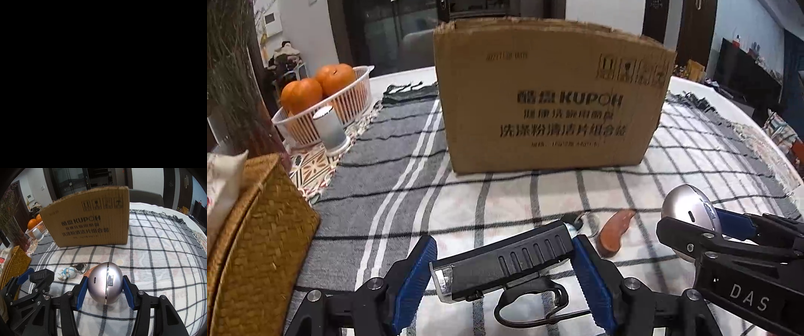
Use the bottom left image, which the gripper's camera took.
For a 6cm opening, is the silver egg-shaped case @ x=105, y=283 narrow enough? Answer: yes
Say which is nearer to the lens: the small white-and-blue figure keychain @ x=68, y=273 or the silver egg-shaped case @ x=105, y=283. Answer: That would be the silver egg-shaped case.
